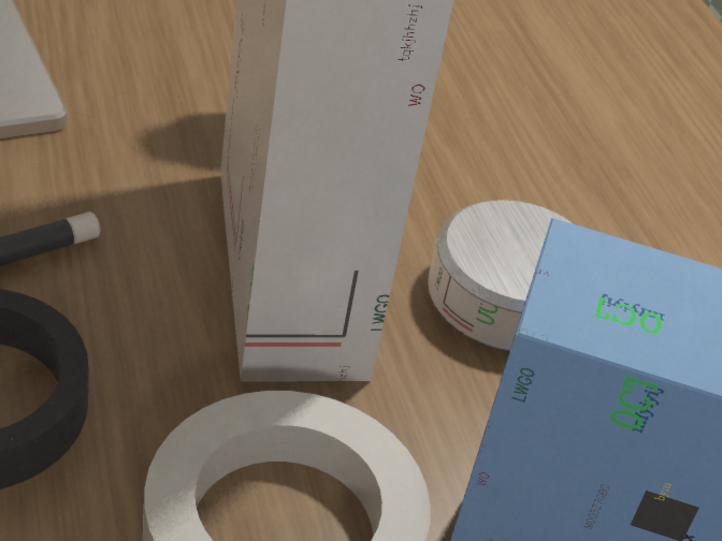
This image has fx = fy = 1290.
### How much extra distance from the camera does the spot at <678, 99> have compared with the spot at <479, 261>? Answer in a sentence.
I'd say 206 mm.

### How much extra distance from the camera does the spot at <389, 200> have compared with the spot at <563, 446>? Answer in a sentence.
I'd say 100 mm.

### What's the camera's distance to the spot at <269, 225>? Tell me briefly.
534 mm from the camera.

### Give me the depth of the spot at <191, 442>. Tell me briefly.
534 mm.

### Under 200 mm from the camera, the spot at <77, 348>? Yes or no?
no

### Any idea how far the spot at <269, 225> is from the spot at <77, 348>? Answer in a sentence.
It comes to 105 mm.

